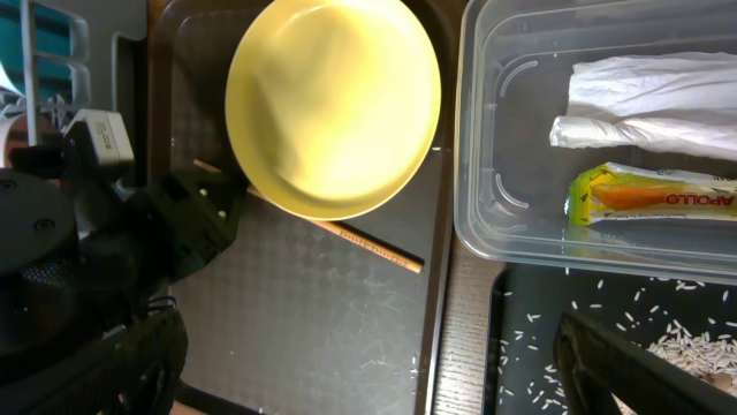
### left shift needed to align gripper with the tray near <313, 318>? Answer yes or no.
Yes.

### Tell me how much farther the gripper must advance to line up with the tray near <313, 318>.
About 7.6 in.

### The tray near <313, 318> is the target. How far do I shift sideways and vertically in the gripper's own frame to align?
1.9 in left, 6.4 in down.

